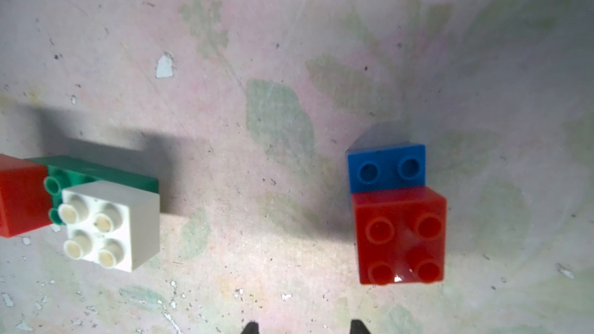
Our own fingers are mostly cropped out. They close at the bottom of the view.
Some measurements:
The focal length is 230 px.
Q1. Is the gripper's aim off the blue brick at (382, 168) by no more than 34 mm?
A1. no

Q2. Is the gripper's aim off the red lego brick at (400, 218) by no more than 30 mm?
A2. no

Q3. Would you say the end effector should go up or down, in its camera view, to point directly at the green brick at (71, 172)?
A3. up

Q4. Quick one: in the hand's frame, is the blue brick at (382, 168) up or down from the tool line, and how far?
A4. up by 56 mm

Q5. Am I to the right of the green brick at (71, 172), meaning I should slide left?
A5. yes

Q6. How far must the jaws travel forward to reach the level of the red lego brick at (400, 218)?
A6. 8 mm

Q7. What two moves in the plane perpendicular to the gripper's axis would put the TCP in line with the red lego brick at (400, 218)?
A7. right by 37 mm and up by 45 mm

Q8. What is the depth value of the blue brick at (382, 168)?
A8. 95 mm

